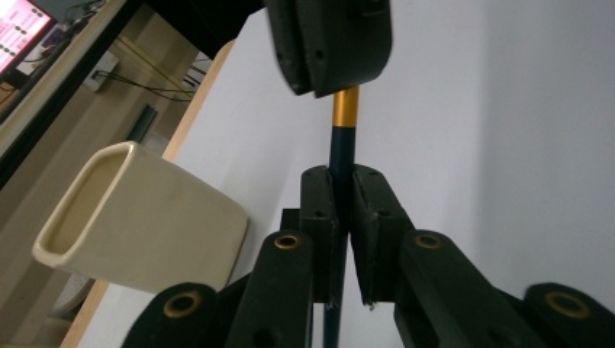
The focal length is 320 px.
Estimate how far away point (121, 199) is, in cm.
17.7
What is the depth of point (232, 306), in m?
0.065
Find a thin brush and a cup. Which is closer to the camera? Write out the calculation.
Thin brush: pixel (344, 141), depth ~ 8.8 cm
Cup: pixel (137, 218), depth ~ 18.3 cm
Comparison: 8.8 < 18.3
Closer: thin brush
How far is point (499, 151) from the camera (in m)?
0.170
